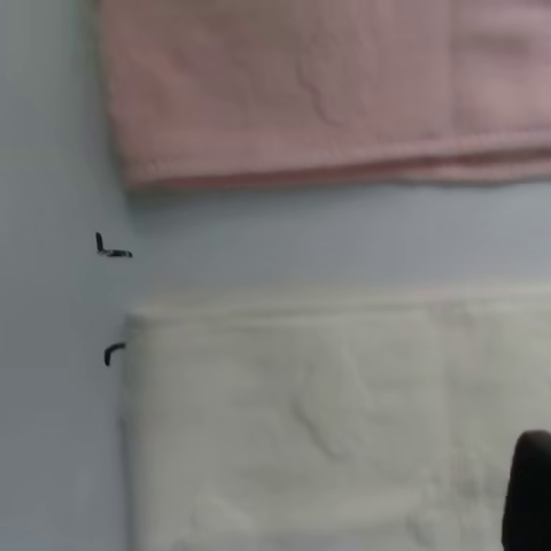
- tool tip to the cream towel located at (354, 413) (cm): 13.0
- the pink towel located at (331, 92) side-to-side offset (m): 0.035 right
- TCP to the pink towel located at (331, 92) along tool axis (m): 0.137
